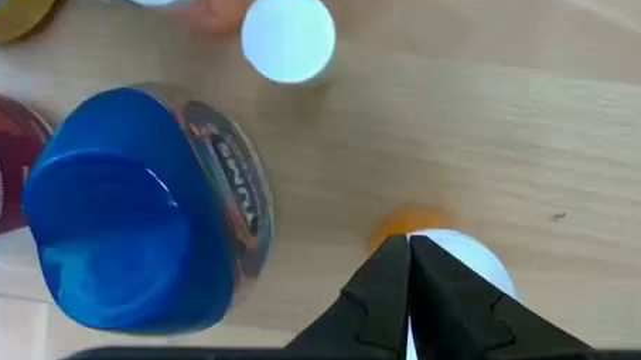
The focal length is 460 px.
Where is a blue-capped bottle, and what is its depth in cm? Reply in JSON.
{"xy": [132, 223], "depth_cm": 10.2}
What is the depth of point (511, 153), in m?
0.200
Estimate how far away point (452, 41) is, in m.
0.192
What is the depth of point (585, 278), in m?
0.208
